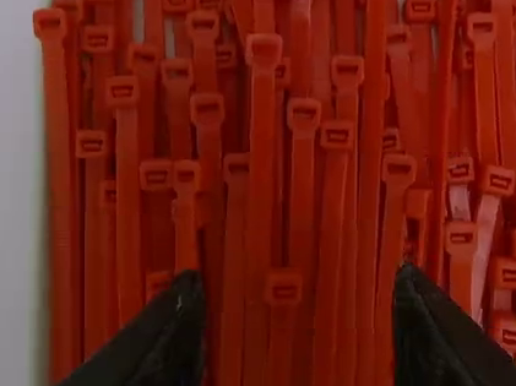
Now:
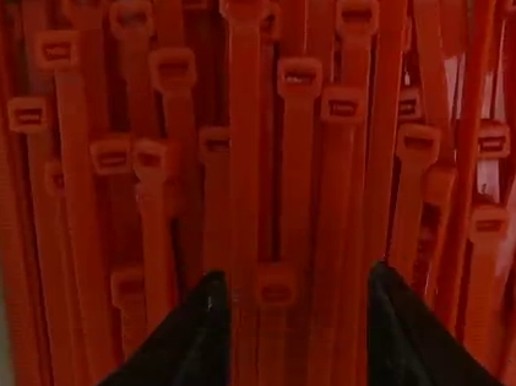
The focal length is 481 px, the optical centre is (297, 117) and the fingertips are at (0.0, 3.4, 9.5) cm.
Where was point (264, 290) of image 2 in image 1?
[274, 288]
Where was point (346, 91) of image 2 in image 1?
[340, 123]
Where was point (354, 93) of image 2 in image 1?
[346, 124]
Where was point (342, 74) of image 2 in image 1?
[337, 113]
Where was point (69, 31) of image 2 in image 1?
[132, 76]
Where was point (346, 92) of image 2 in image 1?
[340, 124]
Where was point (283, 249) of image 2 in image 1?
[291, 255]
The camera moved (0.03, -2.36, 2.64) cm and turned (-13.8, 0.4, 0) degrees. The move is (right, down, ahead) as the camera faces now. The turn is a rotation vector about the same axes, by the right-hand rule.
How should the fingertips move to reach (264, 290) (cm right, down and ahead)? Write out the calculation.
Same point in image 1: (274, 288)
Lens distortion: small
Without the rotation = (274, 288) rotated by (13.8, -0.4, 0) degrees = (272, 166)
Disparity in y = 166 - 290 = -124 px
Pixels from centre = 166 - 117 = 49 px
Depth = (focal length * move down - pixels from centre * move ahead) / disparity = (481 * (-2.36) - 49 * 2.64) / (-124) = (-1135.16 - 129.36) / (-124) = -1264.52 / (-124) = 10.2 cm
Right of the camera = (x - centre x) * depth / focal length = (264 - 297) * 10.2 / 481 = -0.7 cm
Down from the camera = (y - centre y) * depth / focal length = (290 - 117) * 10.2 / 481 = 3.7 cm
Offset = (right, down, depth) - fingertips = (-0.7, 3.7, 10.2) - (0.0, 3.4, 9.5) = (-0.7, 0.3, 0.7) cm
Would closing now pinch that exact spot? maybe
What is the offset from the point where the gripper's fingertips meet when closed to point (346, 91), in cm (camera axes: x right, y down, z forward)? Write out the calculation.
Same point in image 1: (340, 123)
Lens distortion: small
Without the rotation = (340, 123) rotated by (13.8, -0.4, 0) degrees = (338, 5)
Disparity in y = 5 - 91 = -86 px
Pixels from centre = 5 - 117 = -112 px
Depth = (focal length * move down - pixels from centre * move ahead) / disparity = (481 * (-2.36) - (-112) * 2.64) / (-86) = (-1135.16 - (-295.68)) / (-86) = -839.48 / (-86) = 9.8 cm
Right of the camera = (x - centre x) * depth / focal length = (346 - 297) * 9.8 / 481 = 1.0 cm
Down from the camera = (y - centre y) * depth / focal length = (91 - 117) * 9.8 / 481 = -0.5 cm
Offset = (right, down, depth) - fingertips = (1.0, -0.5, 9.8) - (0.0, 3.4, 9.5) = (1.0, -3.9, 0.3) cm
Would closing now pinch that exact spot? no
